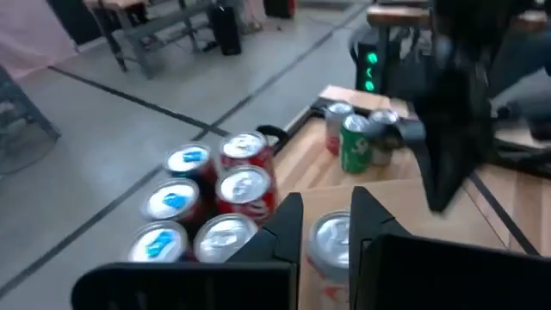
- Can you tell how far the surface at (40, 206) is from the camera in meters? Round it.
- 1.9 meters
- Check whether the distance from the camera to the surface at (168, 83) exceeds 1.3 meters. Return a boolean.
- true
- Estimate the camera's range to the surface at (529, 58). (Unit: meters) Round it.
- 1.4 meters
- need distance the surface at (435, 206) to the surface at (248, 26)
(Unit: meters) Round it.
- 4.1 meters
